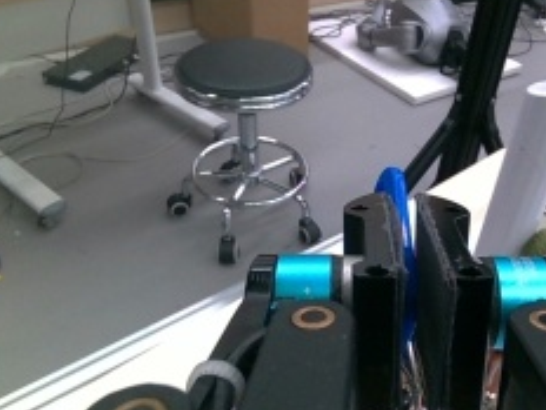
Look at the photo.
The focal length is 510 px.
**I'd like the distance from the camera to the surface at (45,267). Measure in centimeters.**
134.3 cm

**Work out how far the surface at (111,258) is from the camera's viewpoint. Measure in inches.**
53.6 in

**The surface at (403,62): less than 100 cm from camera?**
no

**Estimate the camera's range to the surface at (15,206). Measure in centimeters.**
151.9 cm

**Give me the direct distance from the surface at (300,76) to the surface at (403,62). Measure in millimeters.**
1214 mm

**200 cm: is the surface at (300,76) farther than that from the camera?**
no

